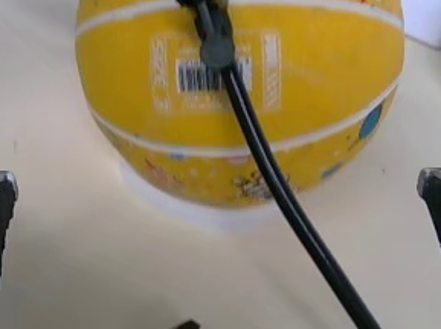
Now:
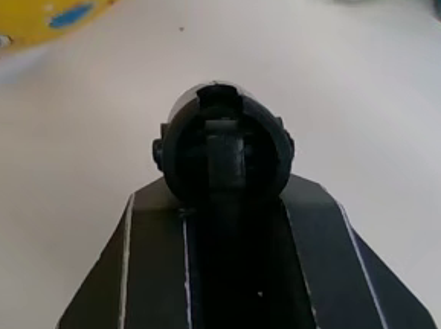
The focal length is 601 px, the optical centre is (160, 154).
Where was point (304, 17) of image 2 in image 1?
out of view
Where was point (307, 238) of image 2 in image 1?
on the gripper
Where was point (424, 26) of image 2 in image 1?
out of view
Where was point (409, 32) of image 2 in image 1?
out of view
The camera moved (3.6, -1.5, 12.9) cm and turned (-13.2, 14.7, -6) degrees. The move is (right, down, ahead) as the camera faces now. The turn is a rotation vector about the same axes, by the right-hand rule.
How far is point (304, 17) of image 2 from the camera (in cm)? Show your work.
Match in image 1: out of view, so can't triangulate
Depth ≈ 32.2 cm
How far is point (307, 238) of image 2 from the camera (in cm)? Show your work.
Match in image 1: it moves with the camera, so can't triangulate
Depth ≈ 7.3 cm
